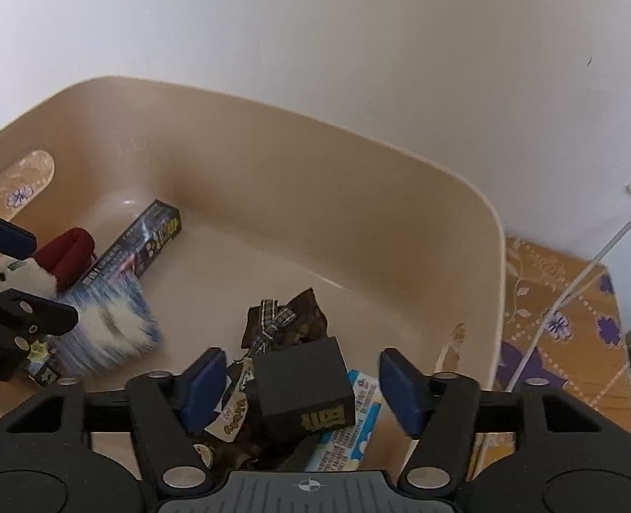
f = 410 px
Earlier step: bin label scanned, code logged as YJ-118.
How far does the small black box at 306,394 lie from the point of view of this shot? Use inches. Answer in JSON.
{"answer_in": 6.4}
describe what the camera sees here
A robot gripper is over a beige plastic bin holding a black box, a blue and white packet, a long dark box, a fuzzy blue and white item and a few other small things, with a white wall behind and a floral surface to the right.
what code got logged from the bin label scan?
The logged bin label code was YJ-118.
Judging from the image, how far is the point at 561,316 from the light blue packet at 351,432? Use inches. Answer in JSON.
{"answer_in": 9.0}
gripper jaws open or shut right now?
Open
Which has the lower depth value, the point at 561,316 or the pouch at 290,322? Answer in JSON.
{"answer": "pouch"}
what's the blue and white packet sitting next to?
It's next to the black box.
